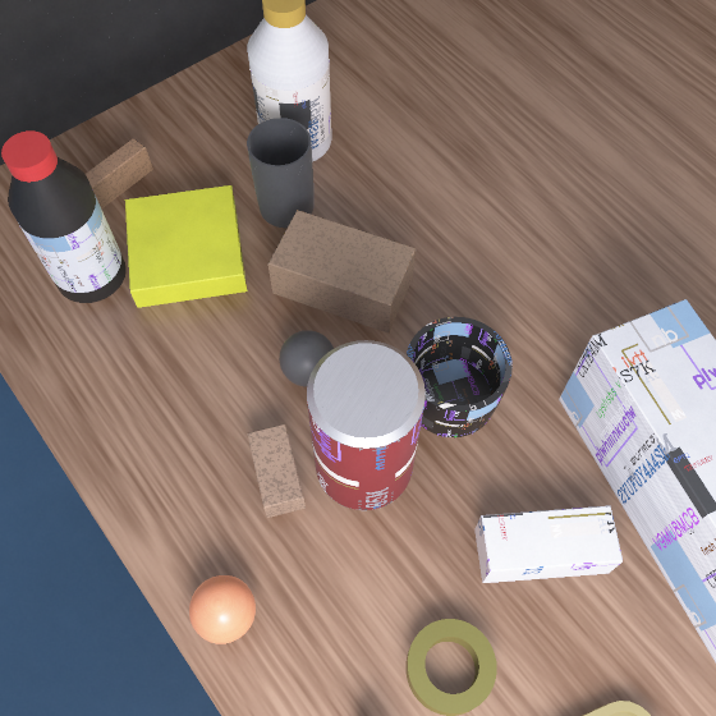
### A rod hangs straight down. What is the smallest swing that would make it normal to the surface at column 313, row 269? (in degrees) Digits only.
0

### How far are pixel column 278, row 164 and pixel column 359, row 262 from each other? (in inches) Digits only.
4.8

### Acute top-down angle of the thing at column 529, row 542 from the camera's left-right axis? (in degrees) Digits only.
4

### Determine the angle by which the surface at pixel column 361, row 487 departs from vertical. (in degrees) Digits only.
0

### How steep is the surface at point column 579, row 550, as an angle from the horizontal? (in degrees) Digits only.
0

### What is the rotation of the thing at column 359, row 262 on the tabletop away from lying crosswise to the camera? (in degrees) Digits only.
22

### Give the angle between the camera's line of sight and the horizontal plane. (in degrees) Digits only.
63

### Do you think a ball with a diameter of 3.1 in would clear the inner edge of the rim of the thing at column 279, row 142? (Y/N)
N

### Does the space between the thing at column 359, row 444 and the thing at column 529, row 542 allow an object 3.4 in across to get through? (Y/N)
N

